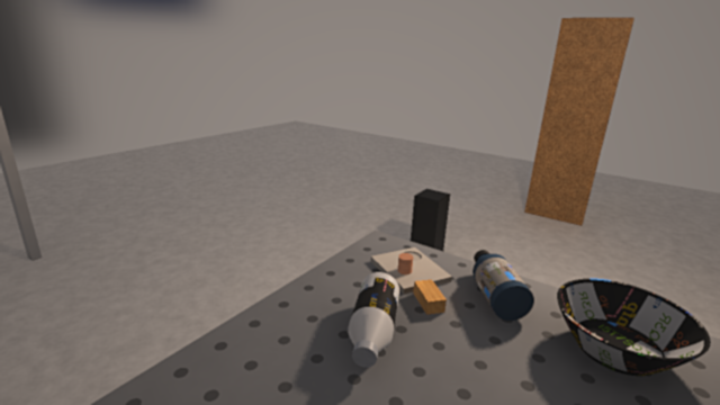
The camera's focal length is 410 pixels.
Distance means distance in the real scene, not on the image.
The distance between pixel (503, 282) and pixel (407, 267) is 16.2 cm.
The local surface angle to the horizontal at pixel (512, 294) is 90°.
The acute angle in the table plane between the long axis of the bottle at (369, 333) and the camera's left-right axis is 80°.
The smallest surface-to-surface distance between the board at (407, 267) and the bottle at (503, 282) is 3.5 cm.
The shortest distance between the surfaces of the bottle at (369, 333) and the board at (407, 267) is 4.0 cm.
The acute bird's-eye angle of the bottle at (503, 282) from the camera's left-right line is 87°.
